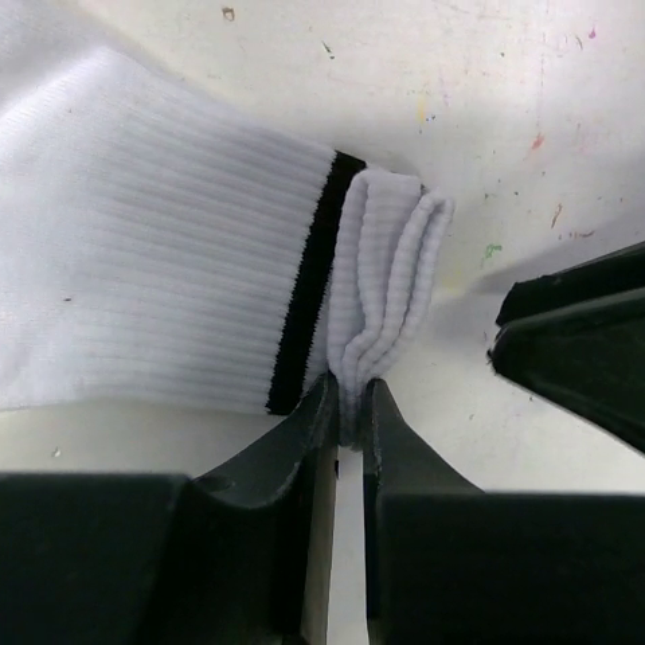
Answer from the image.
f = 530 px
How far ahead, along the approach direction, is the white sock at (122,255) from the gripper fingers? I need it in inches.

In the gripper's forward direction, the gap from the tips to the white sock at (122,255) measures 0.3 inches.

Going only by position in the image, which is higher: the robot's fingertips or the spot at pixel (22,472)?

In the image, the robot's fingertips appear higher than the spot at pixel (22,472).

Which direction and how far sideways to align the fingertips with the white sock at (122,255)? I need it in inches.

The lateral move that lines the hand up with the white sock at (122,255) is 2.1 inches left.

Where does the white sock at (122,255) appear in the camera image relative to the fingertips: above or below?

The white sock at (122,255) appears above the fingertips in the camera image.

